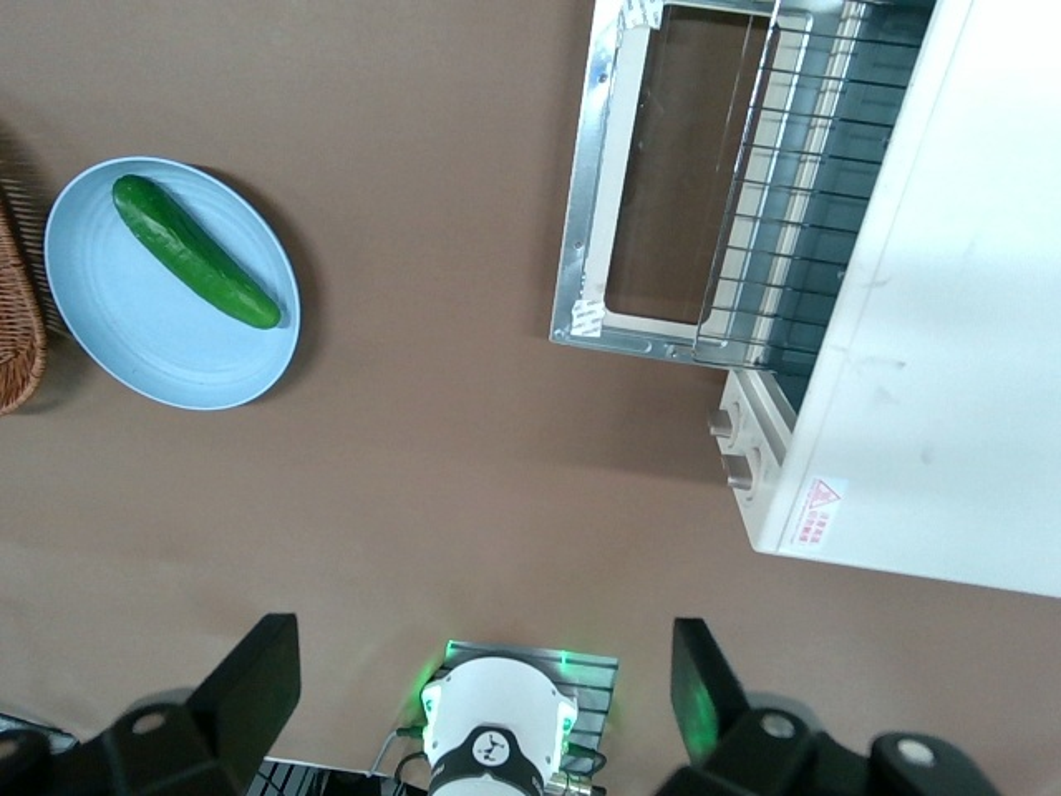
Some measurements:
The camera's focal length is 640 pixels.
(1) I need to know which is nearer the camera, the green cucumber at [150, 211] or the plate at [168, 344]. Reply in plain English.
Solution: The green cucumber is nearer.
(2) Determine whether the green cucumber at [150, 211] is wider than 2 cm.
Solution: yes
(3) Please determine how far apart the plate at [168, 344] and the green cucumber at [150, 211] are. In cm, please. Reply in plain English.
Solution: Somewhere around 13.4 cm.
